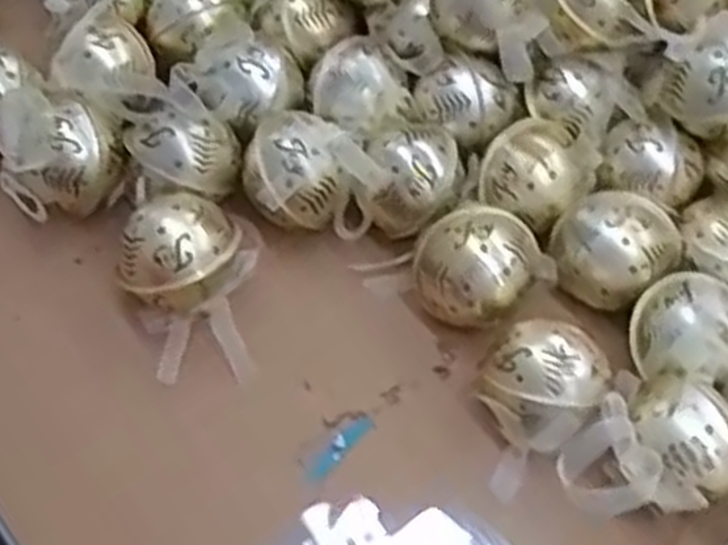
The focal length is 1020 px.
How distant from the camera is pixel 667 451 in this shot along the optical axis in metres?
0.425

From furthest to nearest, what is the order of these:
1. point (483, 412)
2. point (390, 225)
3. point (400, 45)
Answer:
1. point (400, 45)
2. point (390, 225)
3. point (483, 412)

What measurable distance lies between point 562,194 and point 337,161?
112 mm

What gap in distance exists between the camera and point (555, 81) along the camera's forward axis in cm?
53.6

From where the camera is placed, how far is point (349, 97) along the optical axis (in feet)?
1.709

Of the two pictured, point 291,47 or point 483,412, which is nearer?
point 483,412

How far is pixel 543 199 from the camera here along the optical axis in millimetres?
502

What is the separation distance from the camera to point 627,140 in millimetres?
516

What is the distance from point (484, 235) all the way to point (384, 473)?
0.395ft

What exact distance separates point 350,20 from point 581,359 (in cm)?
23.8

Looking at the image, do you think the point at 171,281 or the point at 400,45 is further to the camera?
the point at 400,45

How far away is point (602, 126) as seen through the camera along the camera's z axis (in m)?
0.522

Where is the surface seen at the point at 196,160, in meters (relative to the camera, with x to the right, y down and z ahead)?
(-0.081, -0.054, 0.494)

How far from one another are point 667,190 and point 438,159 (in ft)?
0.382

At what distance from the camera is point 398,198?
19.58 inches

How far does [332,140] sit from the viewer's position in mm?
499

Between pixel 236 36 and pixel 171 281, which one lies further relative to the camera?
pixel 236 36

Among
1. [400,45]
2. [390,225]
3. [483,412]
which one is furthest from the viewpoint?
[400,45]

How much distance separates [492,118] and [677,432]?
188mm

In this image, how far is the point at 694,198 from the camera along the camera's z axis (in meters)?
0.515

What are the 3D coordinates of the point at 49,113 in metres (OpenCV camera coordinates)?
(-0.153, -0.077, 0.495)

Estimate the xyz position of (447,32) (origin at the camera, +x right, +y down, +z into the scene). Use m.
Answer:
(0.044, -0.125, 0.527)
